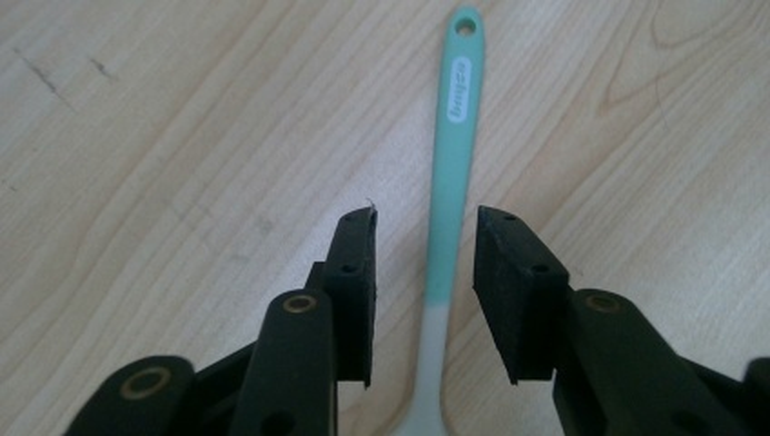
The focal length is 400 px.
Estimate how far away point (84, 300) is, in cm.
15.9
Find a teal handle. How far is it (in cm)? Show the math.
Position in the image: (463, 40)
Endpoints: (435, 154), (471, 158)
Size in the image = √((471 - 435)² + (158 - 154)²) = 36 px
Actual size ≈ 1.3 cm
Depth = focal length · actual size / size in the image = 400 · 1.3 / 36 = 14.4 cm
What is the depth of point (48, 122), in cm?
16.8
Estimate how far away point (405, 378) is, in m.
0.14
